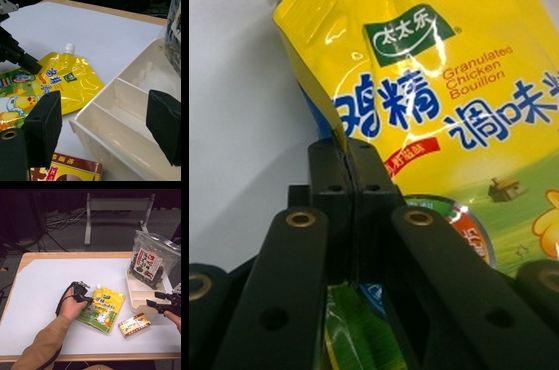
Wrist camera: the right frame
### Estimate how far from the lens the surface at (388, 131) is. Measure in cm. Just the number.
10.9

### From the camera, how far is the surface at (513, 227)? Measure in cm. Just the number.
11.0

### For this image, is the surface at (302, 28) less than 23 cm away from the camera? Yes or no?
Yes.

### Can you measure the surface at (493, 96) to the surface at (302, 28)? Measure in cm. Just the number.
7.4

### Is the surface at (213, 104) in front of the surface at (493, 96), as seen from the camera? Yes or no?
Yes.

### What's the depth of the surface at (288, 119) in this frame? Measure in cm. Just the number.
11.4

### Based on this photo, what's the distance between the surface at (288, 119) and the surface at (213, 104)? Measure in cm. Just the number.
2.6

